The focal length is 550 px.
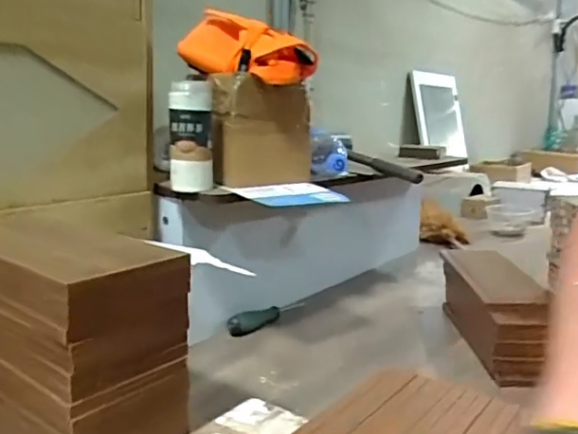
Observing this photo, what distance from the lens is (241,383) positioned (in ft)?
2.470

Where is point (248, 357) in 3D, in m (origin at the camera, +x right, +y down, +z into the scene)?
(-0.060, 0.208, 0.811)

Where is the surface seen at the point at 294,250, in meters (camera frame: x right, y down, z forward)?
(0.010, 0.064, 1.041)

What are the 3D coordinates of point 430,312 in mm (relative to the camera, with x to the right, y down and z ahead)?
(268, 180, 1035)

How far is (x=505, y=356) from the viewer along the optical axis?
2.440ft

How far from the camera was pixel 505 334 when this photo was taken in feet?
2.447

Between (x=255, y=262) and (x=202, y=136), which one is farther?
(x=255, y=262)

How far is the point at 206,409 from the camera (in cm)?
71.7

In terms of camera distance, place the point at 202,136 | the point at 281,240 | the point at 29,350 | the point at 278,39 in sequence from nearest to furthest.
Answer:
the point at 29,350 → the point at 202,136 → the point at 278,39 → the point at 281,240

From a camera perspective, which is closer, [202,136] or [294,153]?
[202,136]

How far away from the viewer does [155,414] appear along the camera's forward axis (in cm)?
48.5

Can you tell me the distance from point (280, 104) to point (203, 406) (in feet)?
1.449

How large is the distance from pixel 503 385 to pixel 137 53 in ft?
2.221

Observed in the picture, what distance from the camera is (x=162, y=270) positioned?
1.502 ft

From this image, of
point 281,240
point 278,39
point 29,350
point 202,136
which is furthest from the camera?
point 281,240

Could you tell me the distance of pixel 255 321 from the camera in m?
0.911

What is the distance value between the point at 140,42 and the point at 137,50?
0.012 metres

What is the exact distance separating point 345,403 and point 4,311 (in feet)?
1.008

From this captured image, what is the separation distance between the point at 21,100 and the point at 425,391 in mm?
532

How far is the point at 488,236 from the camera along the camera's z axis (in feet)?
5.220

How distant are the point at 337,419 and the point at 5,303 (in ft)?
0.987

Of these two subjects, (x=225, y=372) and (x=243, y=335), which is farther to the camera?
(x=243, y=335)

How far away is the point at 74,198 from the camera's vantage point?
71.5 centimetres
